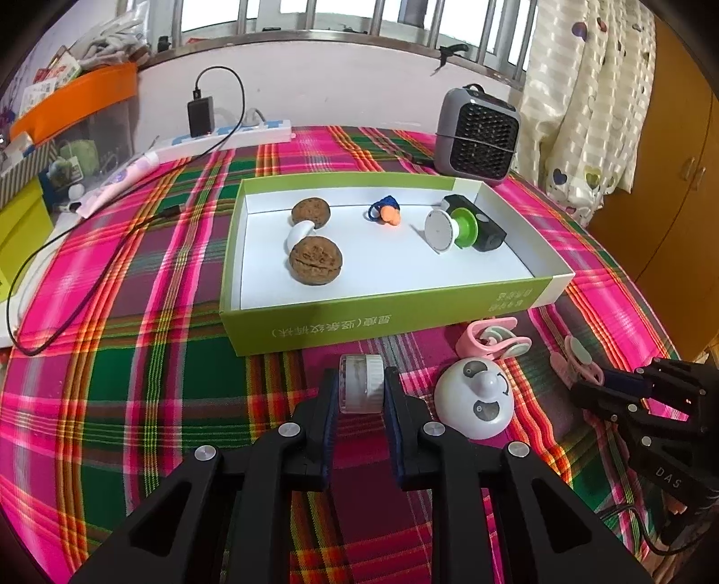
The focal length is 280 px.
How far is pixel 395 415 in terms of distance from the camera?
86 mm

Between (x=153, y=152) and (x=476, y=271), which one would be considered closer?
(x=476, y=271)

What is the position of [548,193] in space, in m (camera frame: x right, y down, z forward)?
(0.558, -0.328, 0.626)

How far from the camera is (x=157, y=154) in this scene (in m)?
0.301

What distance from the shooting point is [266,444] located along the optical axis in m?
0.068

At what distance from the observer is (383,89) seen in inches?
18.38

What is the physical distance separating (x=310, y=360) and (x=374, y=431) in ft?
0.161

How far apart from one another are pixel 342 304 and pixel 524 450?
0.091 metres

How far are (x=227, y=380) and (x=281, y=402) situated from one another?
31 mm

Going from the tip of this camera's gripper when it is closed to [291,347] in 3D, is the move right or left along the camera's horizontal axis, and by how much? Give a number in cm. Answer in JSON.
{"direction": "left", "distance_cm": 3.4}

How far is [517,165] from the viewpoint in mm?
630

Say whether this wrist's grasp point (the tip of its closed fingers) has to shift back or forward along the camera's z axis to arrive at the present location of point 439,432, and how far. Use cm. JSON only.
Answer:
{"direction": "back", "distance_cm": 5.5}

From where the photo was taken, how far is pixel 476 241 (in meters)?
0.219

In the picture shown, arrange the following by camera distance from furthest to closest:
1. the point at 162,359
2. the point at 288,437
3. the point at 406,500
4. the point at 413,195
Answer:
the point at 413,195
the point at 162,359
the point at 406,500
the point at 288,437

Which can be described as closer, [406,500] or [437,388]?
[406,500]

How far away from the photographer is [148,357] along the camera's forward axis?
0.407 ft

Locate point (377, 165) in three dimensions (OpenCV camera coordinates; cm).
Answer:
(2.4, -18.3, 33.0)

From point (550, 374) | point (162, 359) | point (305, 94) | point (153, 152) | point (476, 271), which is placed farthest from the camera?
point (305, 94)

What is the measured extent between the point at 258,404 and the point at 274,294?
69 mm

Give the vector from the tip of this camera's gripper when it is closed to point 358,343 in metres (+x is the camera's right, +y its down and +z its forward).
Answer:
(0.000, -0.014, 0.019)

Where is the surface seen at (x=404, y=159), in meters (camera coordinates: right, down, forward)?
(0.066, -0.213, 0.361)

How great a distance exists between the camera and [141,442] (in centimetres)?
9.4

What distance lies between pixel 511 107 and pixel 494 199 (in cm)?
16.4

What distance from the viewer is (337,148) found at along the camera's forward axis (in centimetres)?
36.8

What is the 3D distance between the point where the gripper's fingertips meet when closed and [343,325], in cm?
2.6

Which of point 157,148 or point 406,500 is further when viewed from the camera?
point 157,148

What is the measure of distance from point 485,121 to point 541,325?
10.16 inches
